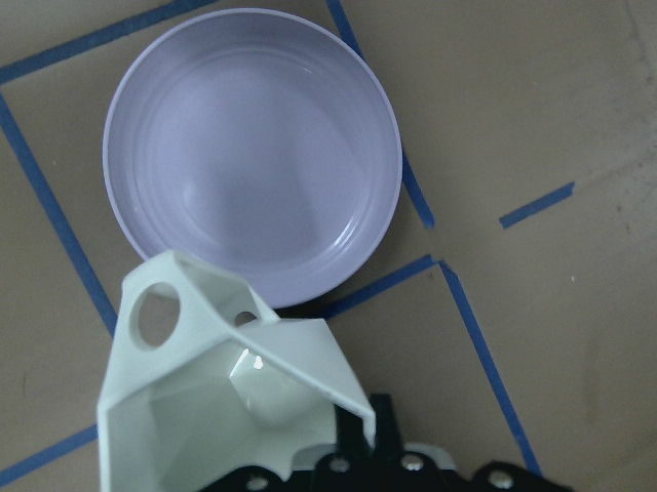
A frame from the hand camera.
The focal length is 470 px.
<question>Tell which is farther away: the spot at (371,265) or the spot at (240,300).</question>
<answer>spot at (371,265)</answer>
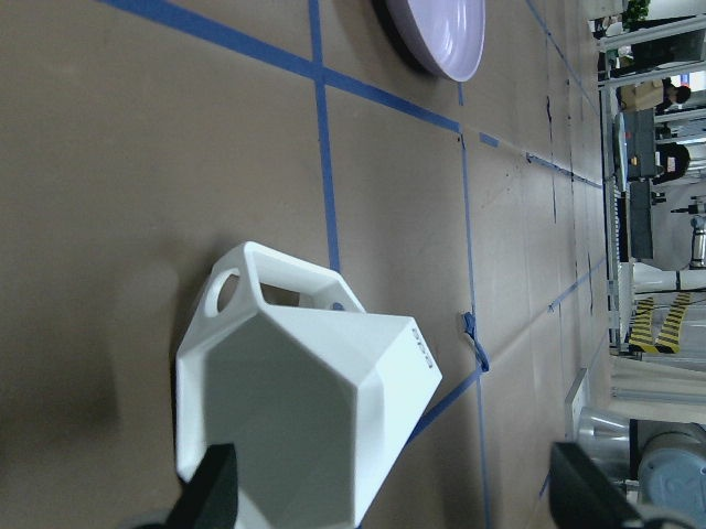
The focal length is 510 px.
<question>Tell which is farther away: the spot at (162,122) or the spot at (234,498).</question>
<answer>spot at (162,122)</answer>
